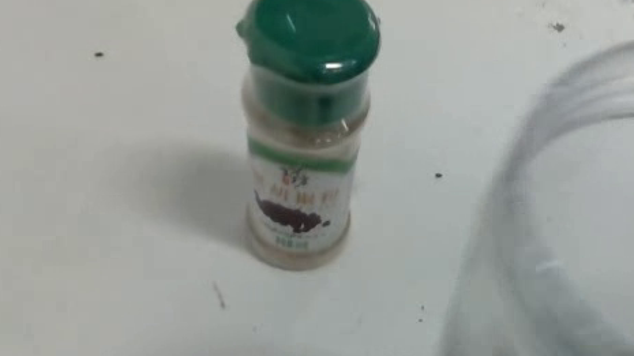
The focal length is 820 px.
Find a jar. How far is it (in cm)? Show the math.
Position in the image: (310, 34)
Edge pixels: (247, 124), (363, 124)
Size in the image = 363 - 247 = 116 px
Actual size: about 3.4 cm
Distance from the camera = focal length * actual size / size in the image = 820 * 3.4 / 116 = 24.0 cm
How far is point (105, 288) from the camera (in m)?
0.291
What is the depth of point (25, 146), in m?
0.313
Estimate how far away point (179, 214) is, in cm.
30.9
